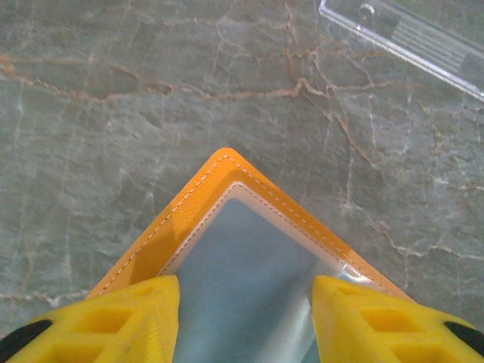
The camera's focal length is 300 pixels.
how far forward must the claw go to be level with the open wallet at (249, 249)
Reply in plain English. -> Projected onto the approach axis, the distance from the fingertips to the open wallet at (249, 249) comes to 0.016 metres.
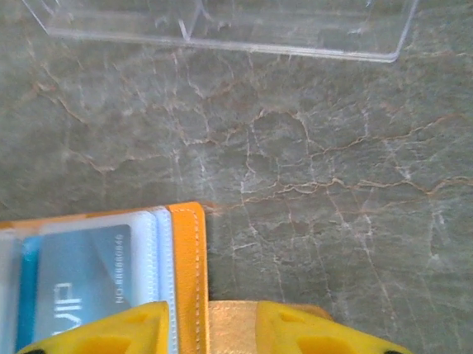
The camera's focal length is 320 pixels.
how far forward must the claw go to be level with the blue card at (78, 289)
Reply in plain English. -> Projected onto the approach axis, the distance from the fingertips to the blue card at (78, 289) comes to 0.033 metres.
